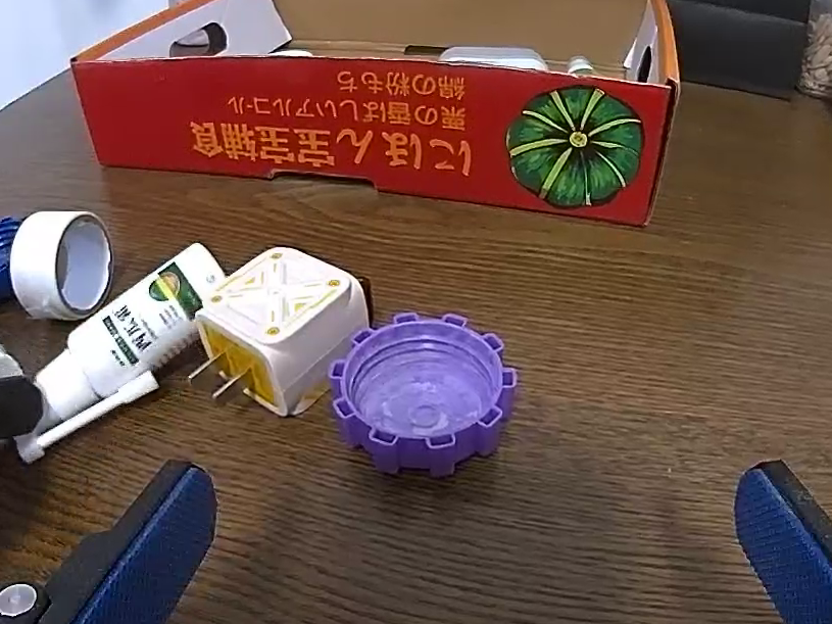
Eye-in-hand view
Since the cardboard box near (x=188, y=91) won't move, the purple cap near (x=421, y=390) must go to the left in the image to meet it.
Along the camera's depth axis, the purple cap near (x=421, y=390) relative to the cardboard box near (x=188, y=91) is closer.
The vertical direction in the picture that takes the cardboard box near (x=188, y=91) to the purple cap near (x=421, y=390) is down.
